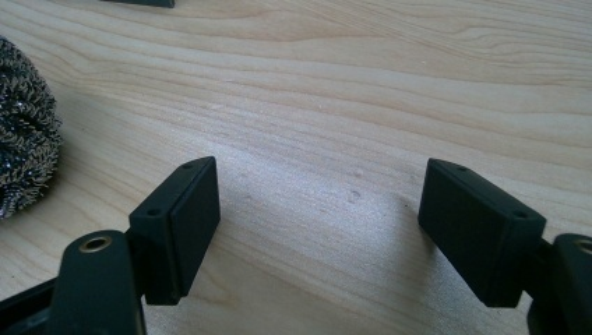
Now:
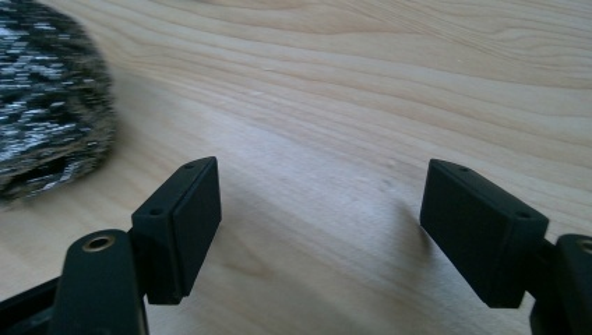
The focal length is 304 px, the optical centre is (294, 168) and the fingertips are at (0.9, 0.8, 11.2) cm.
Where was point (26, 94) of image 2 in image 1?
out of view
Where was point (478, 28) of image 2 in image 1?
[440, 29]
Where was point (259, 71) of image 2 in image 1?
[219, 83]
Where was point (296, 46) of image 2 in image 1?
[257, 55]
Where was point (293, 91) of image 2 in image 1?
[256, 102]
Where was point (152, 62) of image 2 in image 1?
[105, 78]
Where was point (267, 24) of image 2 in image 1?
[226, 33]
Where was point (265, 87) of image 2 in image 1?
[227, 99]
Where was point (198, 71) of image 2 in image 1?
[155, 86]
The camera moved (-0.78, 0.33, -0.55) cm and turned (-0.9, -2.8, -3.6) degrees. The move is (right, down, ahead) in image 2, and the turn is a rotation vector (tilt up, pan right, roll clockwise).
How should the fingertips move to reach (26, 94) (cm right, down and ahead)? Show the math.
In image 1: out of view, so can't triangulate
Depth by eye ≈ 8.4 cm
Right of the camera = (x - centre x) × depth / focal length = (26 - 294) × 8.4 / 304 = -7.4 cm
Down from the camera = (y - centre y) × depth / focal length = (94 - 168) × 8.4 / 304 = -2.0 cm
Offset = (right, down, depth) - fingertips = (-7.4, -2.0, 8.4) - (0.9, 0.8, 11.2) = (-8.3, -2.8, -2.8) cm
Between the fingers? no
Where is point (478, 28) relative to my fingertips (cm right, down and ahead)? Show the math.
In image 1: (440, 29)
Lens distortion: small
With the camera's turn undone = (440, 29) rotated by (0.9, 2.8, 3.6) degrees = (469, 30)
Shift in x = 469 - 478 = -9 px, too small to triangulate
Depth by eye ≈ 15.1 cm
Right of the camera = (x - centre x) × depth / focal length = (478 - 294) × 15.1 / 304 = 9.1 cm
Down from the camera = (y - centre y) × depth / focal length = (28 - 168) × 15.1 / 304 = -7.0 cm
Offset = (right, down, depth) - fingertips = (9.1, -7.0, 15.1) - (0.9, 0.8, 11.2) = (8.2, -7.8, 3.9) cm
Between the fingers? no
